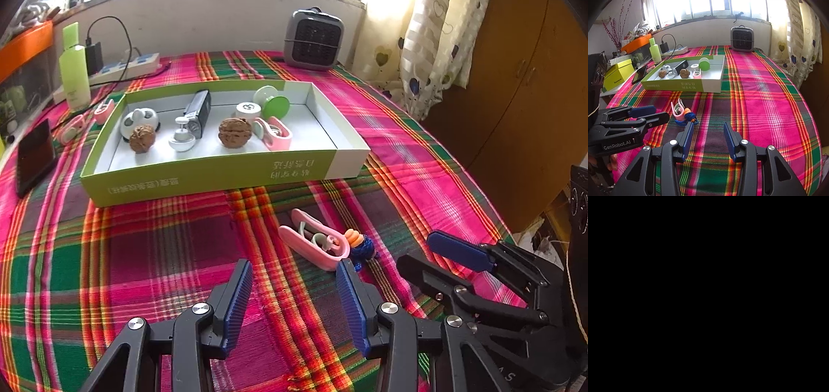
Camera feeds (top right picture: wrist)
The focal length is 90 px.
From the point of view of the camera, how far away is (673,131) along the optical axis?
0.488 ft

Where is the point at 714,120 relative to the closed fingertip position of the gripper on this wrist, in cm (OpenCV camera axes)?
(1.1, -0.4, 2.6)

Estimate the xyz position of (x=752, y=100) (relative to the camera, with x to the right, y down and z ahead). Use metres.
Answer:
(0.091, -0.002, 0.175)

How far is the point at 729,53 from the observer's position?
15.48 inches

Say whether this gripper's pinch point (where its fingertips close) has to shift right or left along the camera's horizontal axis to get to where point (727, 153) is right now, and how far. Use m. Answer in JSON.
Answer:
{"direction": "right", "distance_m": 0.027}

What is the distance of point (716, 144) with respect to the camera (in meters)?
0.126

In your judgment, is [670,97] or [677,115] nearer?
[677,115]

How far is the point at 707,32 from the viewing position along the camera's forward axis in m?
0.529

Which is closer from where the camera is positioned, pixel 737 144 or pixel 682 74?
pixel 737 144

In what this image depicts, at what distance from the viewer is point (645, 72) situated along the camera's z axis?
13.90 inches

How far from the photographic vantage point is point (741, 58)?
333mm

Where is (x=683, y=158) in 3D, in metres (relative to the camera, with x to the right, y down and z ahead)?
(-0.020, 0.046, 0.063)

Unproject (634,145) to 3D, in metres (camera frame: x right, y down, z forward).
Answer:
(-0.073, 0.044, 0.063)

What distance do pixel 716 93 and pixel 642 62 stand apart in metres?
0.685

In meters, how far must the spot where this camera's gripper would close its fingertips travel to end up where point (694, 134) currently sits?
0.031

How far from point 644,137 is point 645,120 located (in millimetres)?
78

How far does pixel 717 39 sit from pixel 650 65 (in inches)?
19.03

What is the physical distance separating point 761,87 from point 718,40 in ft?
1.799

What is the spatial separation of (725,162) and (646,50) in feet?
2.712

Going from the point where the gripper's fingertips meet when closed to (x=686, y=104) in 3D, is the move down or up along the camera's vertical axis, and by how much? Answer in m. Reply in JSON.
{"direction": "up", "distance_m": 0.030}

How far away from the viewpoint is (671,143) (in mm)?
72

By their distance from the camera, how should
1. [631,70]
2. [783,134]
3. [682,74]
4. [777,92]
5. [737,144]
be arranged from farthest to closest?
[631,70], [682,74], [777,92], [783,134], [737,144]

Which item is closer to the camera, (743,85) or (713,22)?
(743,85)

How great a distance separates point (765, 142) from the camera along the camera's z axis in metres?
0.113

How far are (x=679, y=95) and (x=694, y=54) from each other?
0.990 feet

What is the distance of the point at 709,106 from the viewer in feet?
0.585

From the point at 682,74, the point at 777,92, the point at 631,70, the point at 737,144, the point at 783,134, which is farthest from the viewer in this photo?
the point at 631,70
